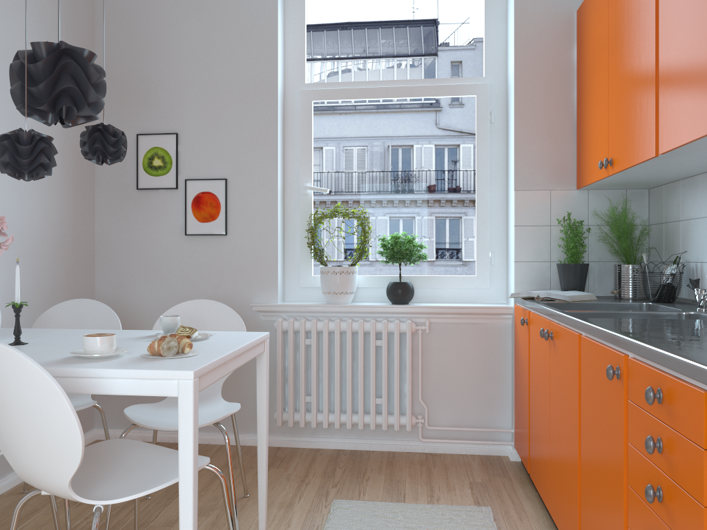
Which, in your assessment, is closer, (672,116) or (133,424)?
(672,116)

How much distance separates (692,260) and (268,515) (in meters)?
2.10

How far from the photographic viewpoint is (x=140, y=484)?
165cm

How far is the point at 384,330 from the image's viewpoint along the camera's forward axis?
128 inches

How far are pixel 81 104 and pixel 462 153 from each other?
2151 mm

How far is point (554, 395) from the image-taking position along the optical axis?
229cm

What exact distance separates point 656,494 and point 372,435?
2.19m

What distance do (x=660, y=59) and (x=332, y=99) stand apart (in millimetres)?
1882

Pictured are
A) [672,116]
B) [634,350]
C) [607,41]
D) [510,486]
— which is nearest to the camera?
[634,350]

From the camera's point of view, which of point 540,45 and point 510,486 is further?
point 540,45

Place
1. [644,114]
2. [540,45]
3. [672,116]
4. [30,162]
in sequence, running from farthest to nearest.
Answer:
[540,45], [644,114], [672,116], [30,162]

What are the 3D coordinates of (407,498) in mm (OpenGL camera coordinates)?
(317, -1059, -2694)

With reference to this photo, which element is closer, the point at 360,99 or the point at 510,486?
the point at 510,486

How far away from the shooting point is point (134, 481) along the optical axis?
168cm

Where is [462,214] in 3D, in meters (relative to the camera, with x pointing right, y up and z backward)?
(0.73, 0.25, -3.49)

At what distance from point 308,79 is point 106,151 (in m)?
1.64

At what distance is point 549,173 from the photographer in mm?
3185

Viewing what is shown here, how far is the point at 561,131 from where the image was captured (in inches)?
125

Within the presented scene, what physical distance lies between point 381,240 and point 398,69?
3.35 ft

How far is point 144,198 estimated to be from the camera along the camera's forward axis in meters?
3.55

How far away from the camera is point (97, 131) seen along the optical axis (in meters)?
2.29

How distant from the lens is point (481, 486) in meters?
2.84

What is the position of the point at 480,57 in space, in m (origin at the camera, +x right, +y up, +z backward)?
(0.84, 1.15, -3.51)
